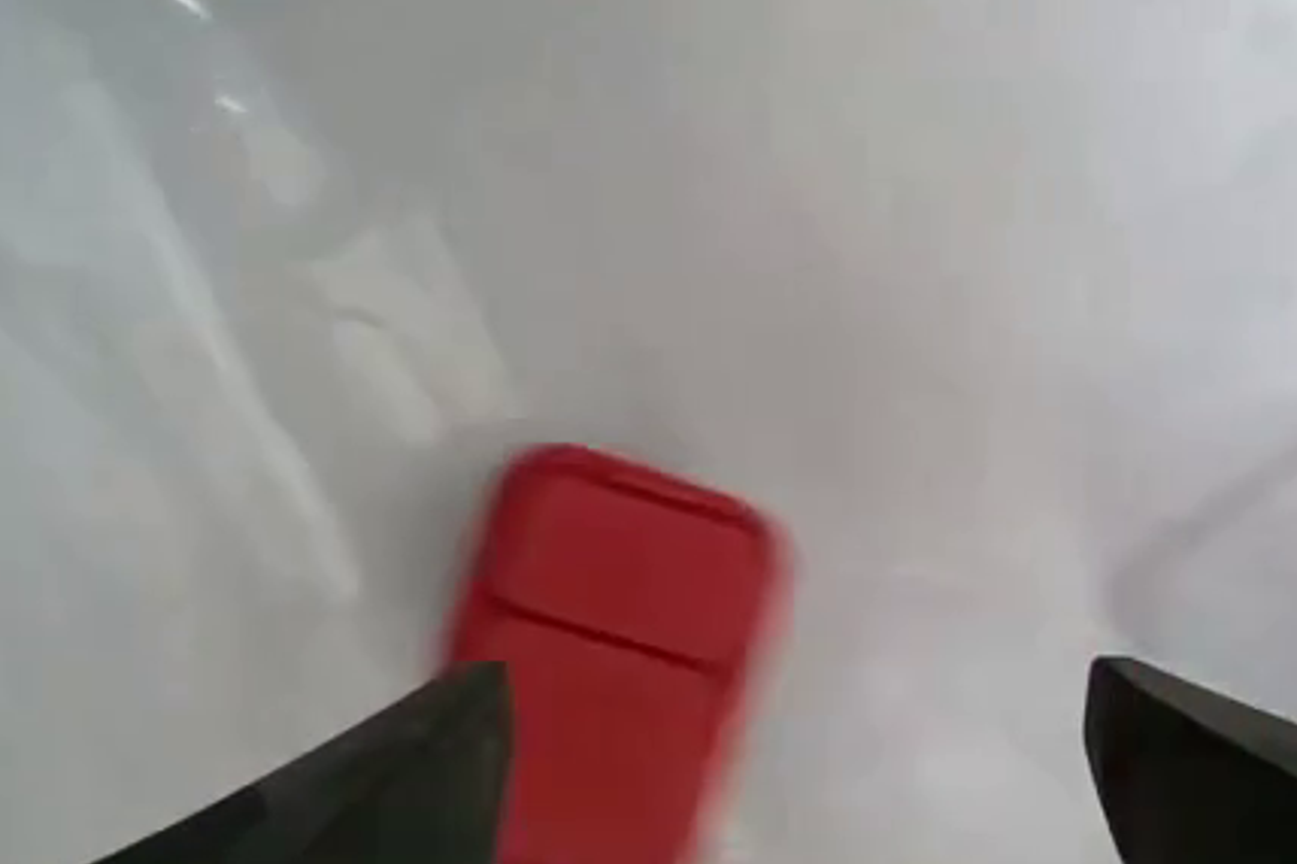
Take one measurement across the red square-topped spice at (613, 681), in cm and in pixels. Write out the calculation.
True size ≈ 4.6 cm
Edges: (449, 628), (737, 722)
Apparent size = √((737 - 449)² + (722 - 628)²) = 303 px
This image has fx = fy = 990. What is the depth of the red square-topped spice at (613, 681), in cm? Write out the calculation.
Distance from the camera = focal length × true size / apparent size = 990 × 4.6 / 303 = 15.0 cm
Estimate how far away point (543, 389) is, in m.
0.225
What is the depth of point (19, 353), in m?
0.206
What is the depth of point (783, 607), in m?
0.236
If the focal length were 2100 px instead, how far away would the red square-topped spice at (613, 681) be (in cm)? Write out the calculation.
Distance from the camera = focal length × true size / apparent size = 2100 × 4.6 / 303 = 31.9 cm
